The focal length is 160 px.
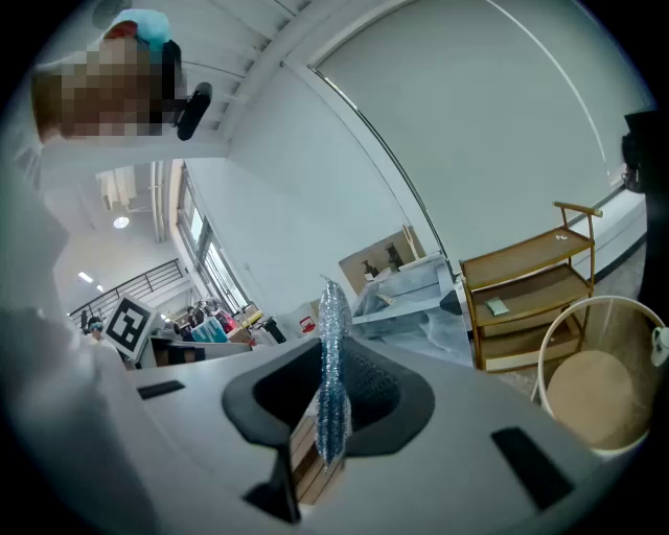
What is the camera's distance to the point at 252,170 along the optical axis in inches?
53.86

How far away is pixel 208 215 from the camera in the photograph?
2150mm

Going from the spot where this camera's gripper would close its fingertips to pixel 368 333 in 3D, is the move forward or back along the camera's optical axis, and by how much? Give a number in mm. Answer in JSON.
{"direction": "forward", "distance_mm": 546}

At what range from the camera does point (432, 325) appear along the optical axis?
0.490 meters

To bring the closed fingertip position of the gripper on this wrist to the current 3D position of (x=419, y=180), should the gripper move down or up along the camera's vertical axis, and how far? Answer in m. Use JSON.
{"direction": "up", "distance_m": 0.538}

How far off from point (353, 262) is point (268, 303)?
1459 millimetres

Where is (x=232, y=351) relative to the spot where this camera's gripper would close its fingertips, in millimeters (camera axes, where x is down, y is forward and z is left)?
(71, 75, 134)

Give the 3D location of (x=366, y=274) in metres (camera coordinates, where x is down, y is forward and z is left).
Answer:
(0.077, 1.034, -0.220)

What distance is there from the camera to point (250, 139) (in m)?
1.249

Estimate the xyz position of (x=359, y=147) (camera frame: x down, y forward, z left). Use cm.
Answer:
(-74.1, 88.0, -16.6)

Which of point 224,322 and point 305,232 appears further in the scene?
point 224,322

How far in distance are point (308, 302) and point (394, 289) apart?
3.139 ft

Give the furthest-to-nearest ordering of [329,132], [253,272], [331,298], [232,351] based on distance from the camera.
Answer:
[253,272]
[329,132]
[232,351]
[331,298]

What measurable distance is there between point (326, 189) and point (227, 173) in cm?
145.9

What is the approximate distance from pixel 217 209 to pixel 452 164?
265.4 centimetres

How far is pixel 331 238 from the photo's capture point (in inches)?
47.92

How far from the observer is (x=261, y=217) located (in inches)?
59.78

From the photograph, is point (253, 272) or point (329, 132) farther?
point (253, 272)

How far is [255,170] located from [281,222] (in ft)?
2.010

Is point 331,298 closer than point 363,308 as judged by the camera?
Yes

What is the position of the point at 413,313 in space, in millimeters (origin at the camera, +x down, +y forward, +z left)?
(183, 513, -286)

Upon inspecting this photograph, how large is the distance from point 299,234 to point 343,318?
131.6cm

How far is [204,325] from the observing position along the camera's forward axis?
1.743 metres

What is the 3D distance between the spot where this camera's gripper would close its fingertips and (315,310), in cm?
151.8

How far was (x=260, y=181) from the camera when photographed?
1360 millimetres

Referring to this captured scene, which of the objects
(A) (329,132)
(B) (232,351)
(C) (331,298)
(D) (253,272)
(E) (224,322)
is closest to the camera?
(C) (331,298)

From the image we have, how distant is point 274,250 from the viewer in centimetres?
158.7
